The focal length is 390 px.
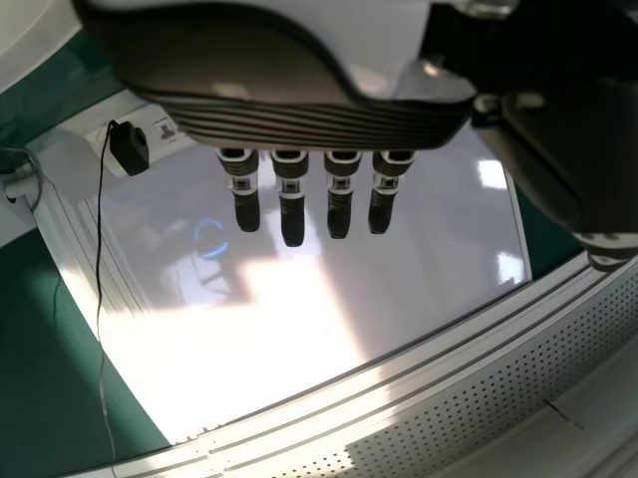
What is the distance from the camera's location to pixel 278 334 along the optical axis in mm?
603

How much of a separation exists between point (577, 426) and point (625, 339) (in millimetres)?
304

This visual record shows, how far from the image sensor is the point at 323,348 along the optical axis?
626 mm

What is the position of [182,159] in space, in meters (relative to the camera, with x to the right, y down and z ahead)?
(-0.198, -0.095, 0.507)

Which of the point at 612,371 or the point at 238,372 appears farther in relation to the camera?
the point at 612,371

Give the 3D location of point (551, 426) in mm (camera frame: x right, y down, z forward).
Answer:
(551, 488, 774)

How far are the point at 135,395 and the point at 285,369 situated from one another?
269 mm

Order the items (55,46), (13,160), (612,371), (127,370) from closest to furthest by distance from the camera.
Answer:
(55,46)
(13,160)
(127,370)
(612,371)

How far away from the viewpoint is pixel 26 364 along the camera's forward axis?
52.5 cm

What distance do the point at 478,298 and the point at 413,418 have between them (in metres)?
0.270

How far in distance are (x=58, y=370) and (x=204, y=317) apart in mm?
298

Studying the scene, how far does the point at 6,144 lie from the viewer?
0.380 meters

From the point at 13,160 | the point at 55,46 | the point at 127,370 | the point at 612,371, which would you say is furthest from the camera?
the point at 612,371

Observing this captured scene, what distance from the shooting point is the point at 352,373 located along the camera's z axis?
2.130 ft

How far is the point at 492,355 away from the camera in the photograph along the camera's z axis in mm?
696

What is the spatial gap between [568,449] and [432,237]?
2.164ft

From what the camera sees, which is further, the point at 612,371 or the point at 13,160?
the point at 612,371

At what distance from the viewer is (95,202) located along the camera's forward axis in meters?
0.499

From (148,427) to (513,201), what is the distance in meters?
0.777

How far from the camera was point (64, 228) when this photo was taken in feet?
1.631

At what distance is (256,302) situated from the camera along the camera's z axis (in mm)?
582

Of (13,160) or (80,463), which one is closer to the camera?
(13,160)

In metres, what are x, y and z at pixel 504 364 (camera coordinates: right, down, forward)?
(0.369, 0.285, 0.723)
